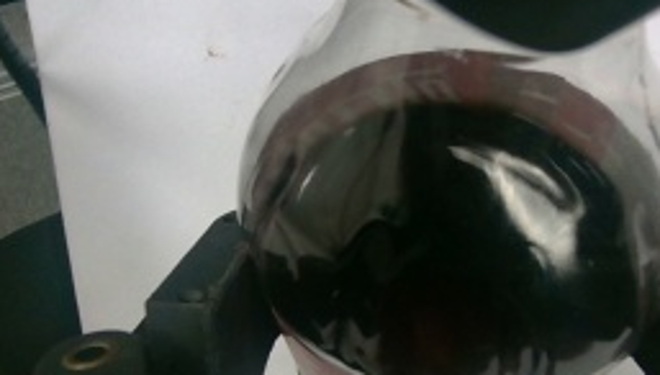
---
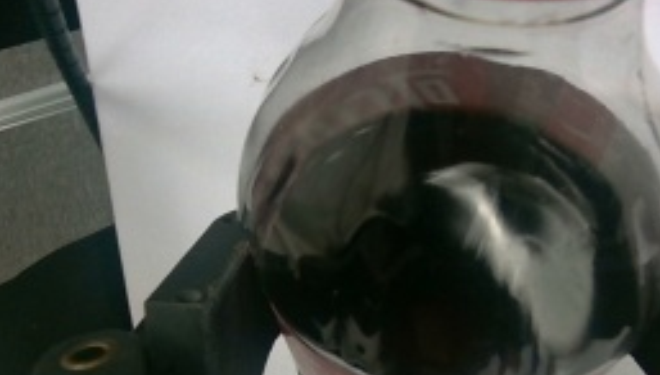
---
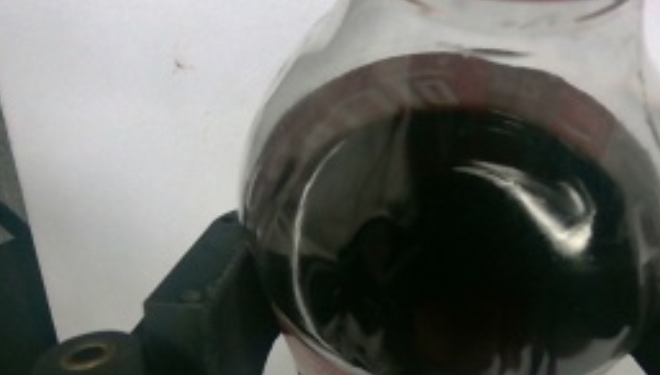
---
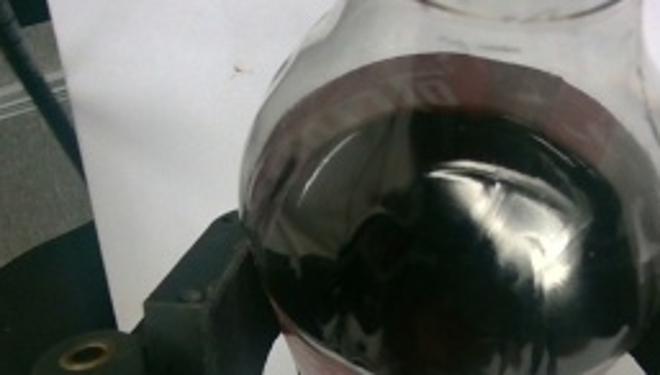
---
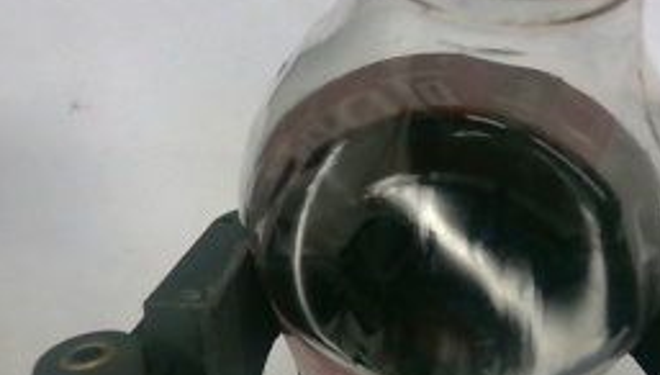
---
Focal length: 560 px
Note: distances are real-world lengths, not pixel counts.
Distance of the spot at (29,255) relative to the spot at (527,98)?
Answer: Approximately 0.241 metres
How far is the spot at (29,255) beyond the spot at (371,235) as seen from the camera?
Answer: Approximately 0.182 metres
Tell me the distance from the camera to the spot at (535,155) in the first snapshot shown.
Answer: Approximately 0.064 metres
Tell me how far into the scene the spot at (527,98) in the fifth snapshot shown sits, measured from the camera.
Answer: Approximately 0.064 metres
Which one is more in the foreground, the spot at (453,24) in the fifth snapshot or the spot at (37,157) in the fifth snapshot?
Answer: The spot at (453,24) in the fifth snapshot
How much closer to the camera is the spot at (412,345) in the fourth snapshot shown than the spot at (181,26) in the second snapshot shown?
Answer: 0.268 metres
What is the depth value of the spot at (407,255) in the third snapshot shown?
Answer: Approximately 0.071 metres
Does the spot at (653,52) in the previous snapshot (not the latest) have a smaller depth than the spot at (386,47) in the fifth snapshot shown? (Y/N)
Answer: N
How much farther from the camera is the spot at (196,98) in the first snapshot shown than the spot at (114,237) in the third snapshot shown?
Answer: 0.042 metres
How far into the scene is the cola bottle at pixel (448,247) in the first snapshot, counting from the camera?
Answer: Approximately 0.067 metres
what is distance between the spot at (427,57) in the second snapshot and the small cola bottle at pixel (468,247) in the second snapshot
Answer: Approximately 0.023 metres
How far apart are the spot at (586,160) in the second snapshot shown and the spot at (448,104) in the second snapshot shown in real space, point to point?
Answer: Approximately 0.018 metres
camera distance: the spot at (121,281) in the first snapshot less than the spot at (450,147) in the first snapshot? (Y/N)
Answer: N
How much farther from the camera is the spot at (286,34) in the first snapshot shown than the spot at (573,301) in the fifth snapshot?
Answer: 0.229 metres
